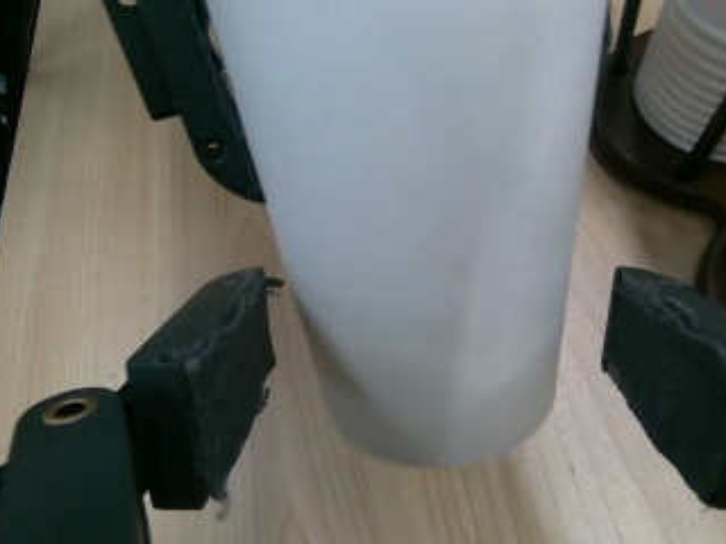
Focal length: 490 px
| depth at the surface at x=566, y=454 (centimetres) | 15.9 |
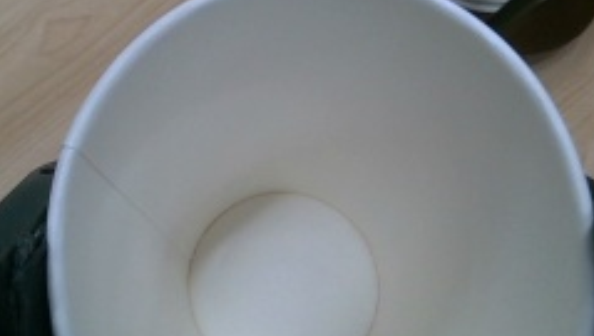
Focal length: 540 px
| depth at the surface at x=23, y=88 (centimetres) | 16.7 |
